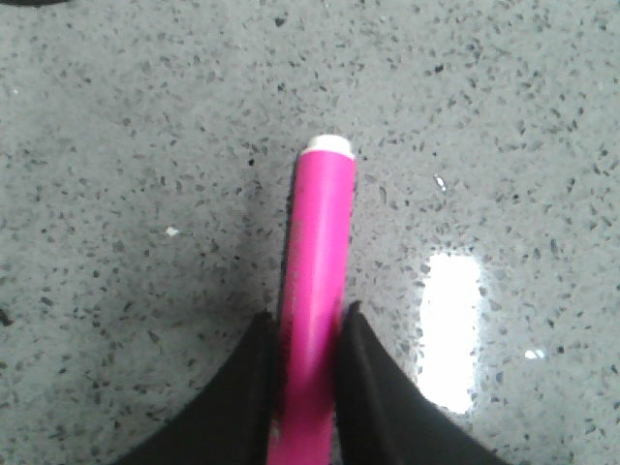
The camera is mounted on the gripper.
The camera depth at point (314,121) is 5.6 inches.
Point (321,306) appears at a camera distance of 4.6 inches.
The straight-line distance between point (473,53) and point (110,325) is 5.1 inches.
From the viewpoint of this photo, point (139,403) is 5.0 inches away.
In this image, the depth of point (98,149) is roughly 5.6 inches.
